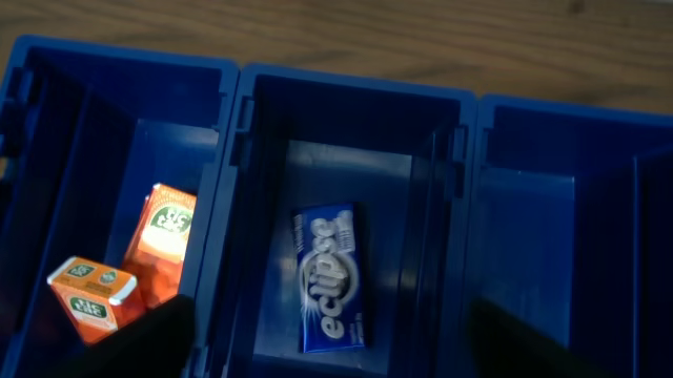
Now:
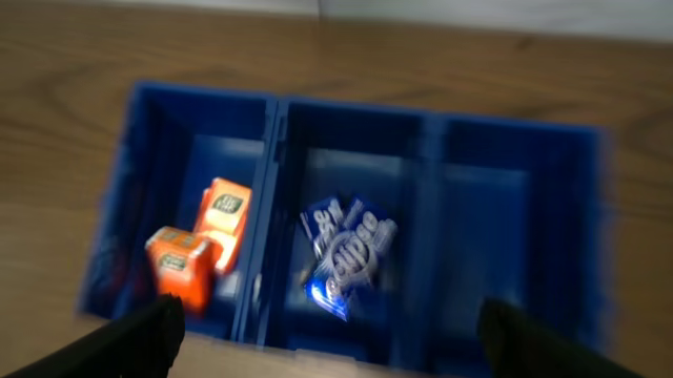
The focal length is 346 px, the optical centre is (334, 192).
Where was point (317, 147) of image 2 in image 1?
[300, 139]
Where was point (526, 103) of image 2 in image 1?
[576, 85]
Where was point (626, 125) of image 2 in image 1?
out of view
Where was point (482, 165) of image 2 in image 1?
[520, 166]
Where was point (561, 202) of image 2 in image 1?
[643, 225]
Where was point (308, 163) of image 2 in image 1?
[289, 160]
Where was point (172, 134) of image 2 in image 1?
[95, 119]
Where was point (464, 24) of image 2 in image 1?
out of view
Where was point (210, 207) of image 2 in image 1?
[149, 224]
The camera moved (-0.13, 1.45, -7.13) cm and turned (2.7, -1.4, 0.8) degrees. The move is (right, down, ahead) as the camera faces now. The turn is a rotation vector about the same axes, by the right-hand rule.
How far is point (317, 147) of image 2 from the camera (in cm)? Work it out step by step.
In image 1: (300, 139)
Lens distortion: small
Without the rotation = (300, 139) rotated by (-2.7, 1.4, -0.8) degrees = (308, 156)
Parallax in x = 308 - 317 = -9 px, too small to triangulate
Depth by eye ≈ 29.1 cm
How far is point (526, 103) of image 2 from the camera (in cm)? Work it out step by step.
In image 1: (576, 85)
Lens distortion: small
Without the rotation = (576, 85) rotated by (-2.7, 1.4, -0.8) degrees = (584, 98)
Parallax in x = 584 - 526 = 58 px
Pixels from centre = 584 - 334 = 250 px
Depth = (focal length × move right - pixels from centre × move ahead) / parallax = (346 × (-0.13) - 250 × (-7.13)) / 58 = (-44.98 - (-1782.5)) / 58 = 1737.52 / 58 = 30.0 cm
